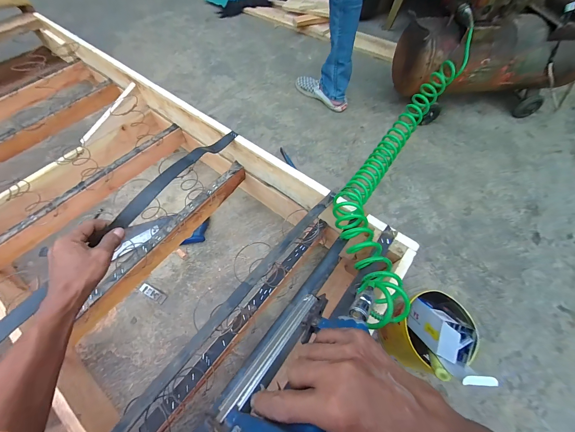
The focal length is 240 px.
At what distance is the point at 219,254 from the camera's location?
72.4 centimetres

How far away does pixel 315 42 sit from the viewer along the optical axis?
1277 mm

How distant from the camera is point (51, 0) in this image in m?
1.50

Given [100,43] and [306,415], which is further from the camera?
[100,43]

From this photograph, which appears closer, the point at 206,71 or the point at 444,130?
the point at 444,130

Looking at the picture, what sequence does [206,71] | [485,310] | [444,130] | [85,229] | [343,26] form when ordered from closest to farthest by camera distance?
[85,229] < [485,310] < [343,26] < [444,130] < [206,71]

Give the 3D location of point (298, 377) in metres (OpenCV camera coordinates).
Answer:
(0.010, 0.142, 0.214)

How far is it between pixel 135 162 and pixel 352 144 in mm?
744

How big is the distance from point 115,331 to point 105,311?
0.411ft

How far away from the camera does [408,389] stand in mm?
206

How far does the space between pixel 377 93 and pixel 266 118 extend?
591 mm

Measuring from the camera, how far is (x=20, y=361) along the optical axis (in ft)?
0.84

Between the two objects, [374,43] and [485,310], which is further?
[374,43]

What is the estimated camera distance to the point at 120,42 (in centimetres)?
130.7

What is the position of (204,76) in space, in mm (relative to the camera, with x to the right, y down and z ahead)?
(-392, -661, 1153)

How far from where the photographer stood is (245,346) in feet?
2.04

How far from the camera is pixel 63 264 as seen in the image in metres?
0.33

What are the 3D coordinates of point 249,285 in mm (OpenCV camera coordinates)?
(-65, 117, 412)

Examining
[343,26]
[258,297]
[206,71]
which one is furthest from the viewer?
[206,71]

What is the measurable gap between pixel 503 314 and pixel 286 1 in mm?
1715

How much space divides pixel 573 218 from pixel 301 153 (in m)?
1.07

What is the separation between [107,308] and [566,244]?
136.0 centimetres

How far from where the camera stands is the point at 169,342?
2.007 feet
